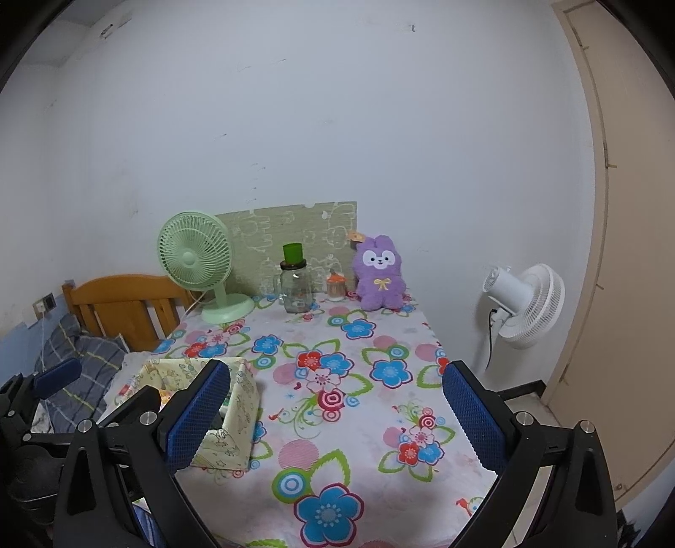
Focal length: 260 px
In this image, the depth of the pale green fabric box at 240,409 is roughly 0.303 m.
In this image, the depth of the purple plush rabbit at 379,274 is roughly 0.696 m.
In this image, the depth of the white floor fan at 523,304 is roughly 0.643 m.
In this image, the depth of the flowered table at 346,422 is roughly 0.368 m.
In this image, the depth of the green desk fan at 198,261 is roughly 0.571 m.
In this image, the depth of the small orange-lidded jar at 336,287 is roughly 0.755 m.
